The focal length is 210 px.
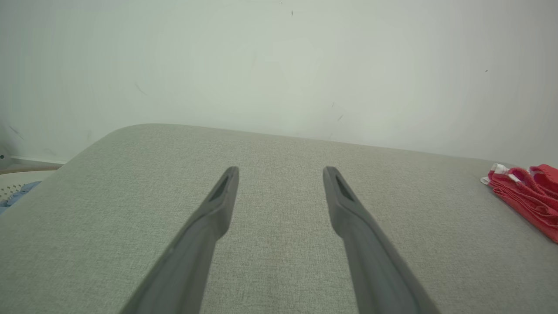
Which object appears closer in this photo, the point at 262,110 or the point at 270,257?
the point at 270,257

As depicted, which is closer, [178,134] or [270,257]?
[270,257]

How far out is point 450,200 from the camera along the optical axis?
1.058 ft

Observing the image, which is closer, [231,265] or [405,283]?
[405,283]

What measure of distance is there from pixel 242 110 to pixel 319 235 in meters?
0.431

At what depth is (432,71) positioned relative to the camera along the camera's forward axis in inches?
21.33

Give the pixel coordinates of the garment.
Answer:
(527,192)

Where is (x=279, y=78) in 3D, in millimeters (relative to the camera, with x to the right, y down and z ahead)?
(8, -187, 547)

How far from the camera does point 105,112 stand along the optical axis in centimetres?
58.3

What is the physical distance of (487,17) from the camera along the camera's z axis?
0.473 meters

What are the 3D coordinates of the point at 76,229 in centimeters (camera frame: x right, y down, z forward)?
(-21.6, 8.5, 22.0)

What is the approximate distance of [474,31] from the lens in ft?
1.611

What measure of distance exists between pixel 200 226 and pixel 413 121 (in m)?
0.704

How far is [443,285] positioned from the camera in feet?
0.690

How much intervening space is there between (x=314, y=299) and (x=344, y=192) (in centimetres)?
15.7

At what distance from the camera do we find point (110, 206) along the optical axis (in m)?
0.248

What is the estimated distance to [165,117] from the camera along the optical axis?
0.594 m

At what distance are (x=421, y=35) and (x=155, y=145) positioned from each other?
0.638 m
